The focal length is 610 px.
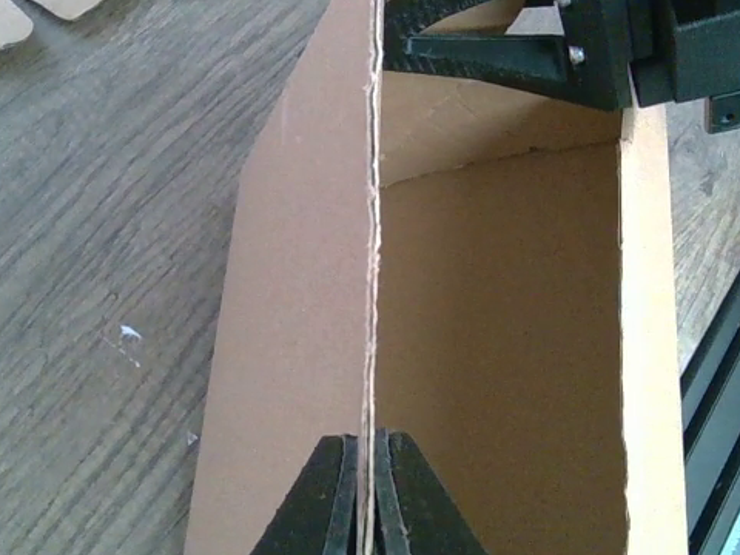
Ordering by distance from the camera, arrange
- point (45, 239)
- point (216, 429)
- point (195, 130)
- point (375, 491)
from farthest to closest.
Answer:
point (195, 130) > point (45, 239) > point (216, 429) > point (375, 491)

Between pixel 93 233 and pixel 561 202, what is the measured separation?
0.792ft

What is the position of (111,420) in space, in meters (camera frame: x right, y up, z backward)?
(-0.130, -0.072, -0.304)

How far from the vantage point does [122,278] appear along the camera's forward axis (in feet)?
1.048

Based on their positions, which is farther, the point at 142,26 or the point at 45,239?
the point at 142,26

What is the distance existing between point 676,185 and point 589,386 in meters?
0.251

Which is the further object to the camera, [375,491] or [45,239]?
[45,239]

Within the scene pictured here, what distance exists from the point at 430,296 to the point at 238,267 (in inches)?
3.62

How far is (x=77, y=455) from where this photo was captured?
0.976 ft

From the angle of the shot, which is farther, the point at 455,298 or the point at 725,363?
the point at 725,363

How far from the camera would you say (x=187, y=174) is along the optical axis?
0.337 m

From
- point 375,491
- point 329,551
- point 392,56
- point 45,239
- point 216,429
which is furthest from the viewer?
point 45,239

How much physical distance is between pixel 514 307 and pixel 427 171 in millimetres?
94

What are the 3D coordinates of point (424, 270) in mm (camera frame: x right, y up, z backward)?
(26, 4, -295)

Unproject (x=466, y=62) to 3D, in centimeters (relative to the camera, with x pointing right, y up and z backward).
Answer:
(2.8, 6.3, -17.5)

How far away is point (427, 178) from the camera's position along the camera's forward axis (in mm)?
302

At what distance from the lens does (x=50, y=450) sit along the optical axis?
0.296m

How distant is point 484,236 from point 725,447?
21.6 centimetres

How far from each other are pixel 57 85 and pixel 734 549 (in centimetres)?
46.1

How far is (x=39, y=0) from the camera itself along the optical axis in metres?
0.339

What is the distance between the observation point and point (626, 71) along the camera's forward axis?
6.23 inches

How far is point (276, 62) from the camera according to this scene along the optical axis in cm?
36.1

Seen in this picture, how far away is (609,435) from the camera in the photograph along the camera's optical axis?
18.3cm
